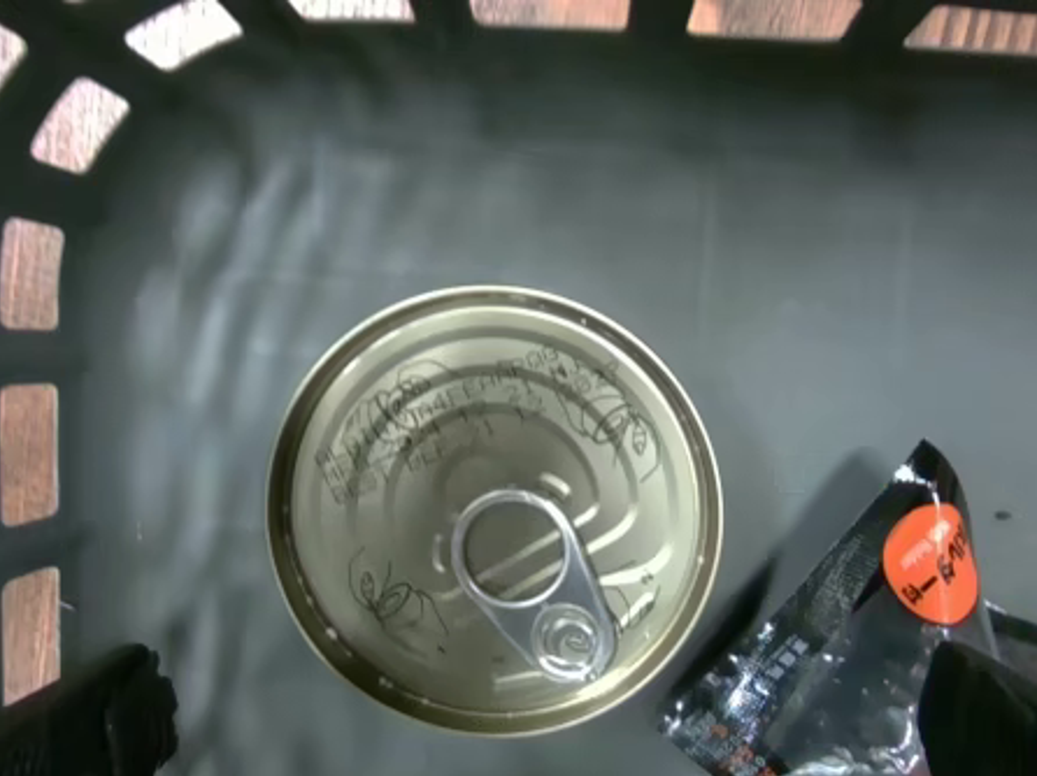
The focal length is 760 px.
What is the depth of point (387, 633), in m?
0.129
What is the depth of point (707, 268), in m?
0.150
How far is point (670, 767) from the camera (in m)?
0.160
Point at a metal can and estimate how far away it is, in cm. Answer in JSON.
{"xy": [494, 507], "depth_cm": 12.6}
